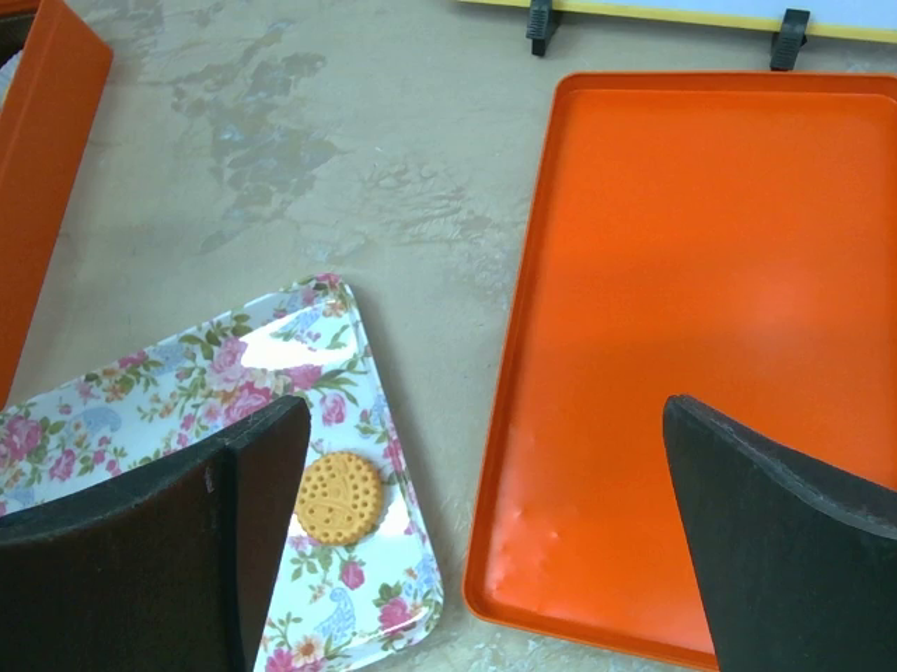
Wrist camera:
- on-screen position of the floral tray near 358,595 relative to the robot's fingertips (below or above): below
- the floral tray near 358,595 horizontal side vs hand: left
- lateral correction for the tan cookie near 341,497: left
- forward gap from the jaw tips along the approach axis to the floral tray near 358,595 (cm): 1.1
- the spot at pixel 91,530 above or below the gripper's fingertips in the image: below
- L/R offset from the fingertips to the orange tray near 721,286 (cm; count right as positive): 12.6
